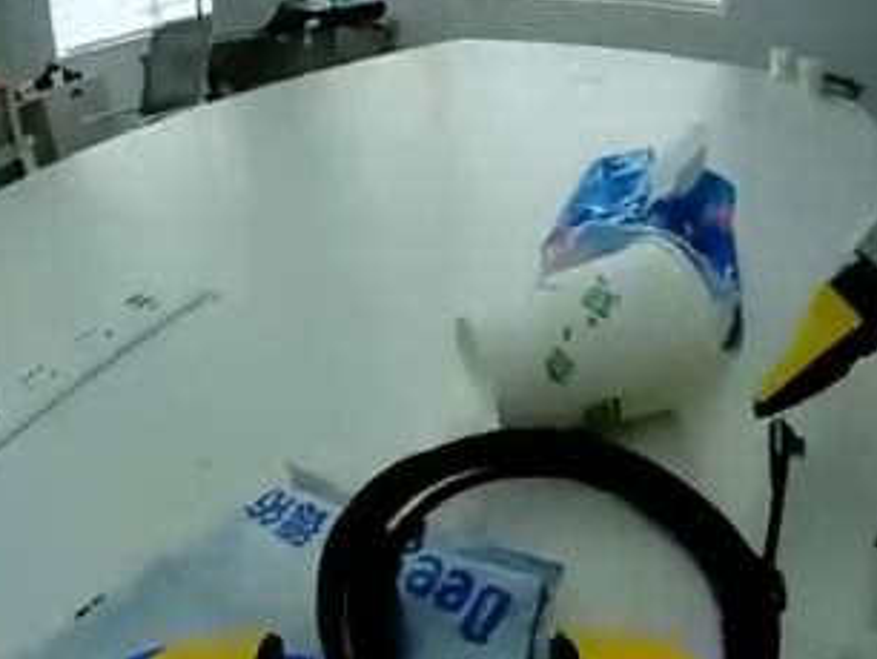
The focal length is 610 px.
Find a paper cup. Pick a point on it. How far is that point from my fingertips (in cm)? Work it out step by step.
Where the fingertips would meet: pixel (417, 590), depth ≈ 12.4 cm
Paper cup: pixel (617, 333), depth ≈ 20.3 cm
Ahead = object depth - fingertip depth = 20.3 - 12.4 = 7.9 cm
Right of the fingertips ≈ 6.7 cm
Down from the fingertips ≈ -5.8 cm
Straight-line distance = √(ahead² + right² + down²) = √(7.9² + 6.7² + (-5.8)²) = 11.9 cm
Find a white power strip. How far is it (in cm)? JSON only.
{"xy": [18, 411], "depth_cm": 26.3}
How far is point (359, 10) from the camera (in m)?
1.97
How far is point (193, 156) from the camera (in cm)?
64.6
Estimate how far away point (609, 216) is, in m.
0.30
